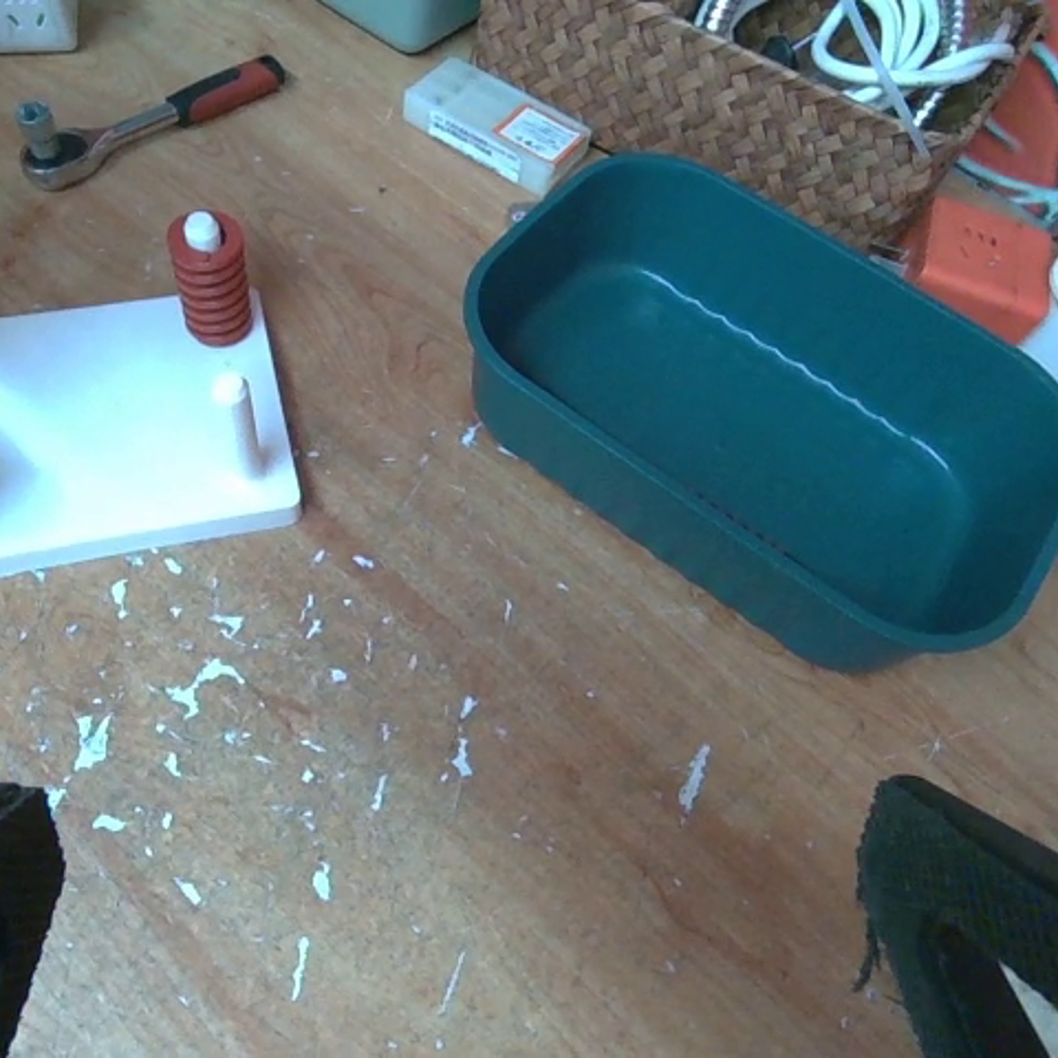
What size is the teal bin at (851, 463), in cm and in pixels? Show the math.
True size ≈ 24.3 cm
Opposite edges: (493, 247), (1039, 583)
Size in the image = √((1039 - 493)² + (583 - 247)²) = 641 px
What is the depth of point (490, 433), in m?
0.381
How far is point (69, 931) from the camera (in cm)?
28.0
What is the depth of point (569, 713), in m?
0.333
